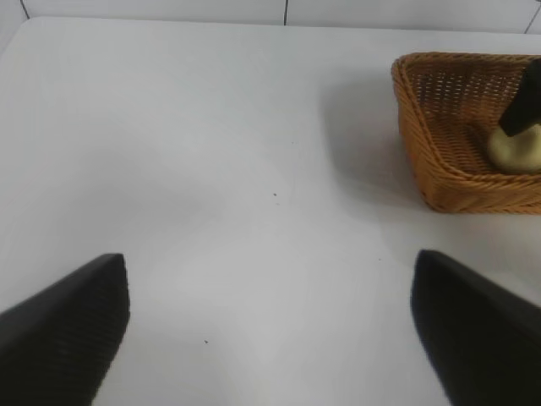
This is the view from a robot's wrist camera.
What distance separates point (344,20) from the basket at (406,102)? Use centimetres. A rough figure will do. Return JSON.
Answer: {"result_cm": 28}
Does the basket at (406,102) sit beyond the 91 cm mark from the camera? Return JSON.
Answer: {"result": false}
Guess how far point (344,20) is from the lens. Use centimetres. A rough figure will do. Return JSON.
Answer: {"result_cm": 68}
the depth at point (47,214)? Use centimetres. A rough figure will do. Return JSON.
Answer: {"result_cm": 43}
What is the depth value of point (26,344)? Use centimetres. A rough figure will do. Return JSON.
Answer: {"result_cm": 7}
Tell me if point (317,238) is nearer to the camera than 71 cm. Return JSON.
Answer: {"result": true}
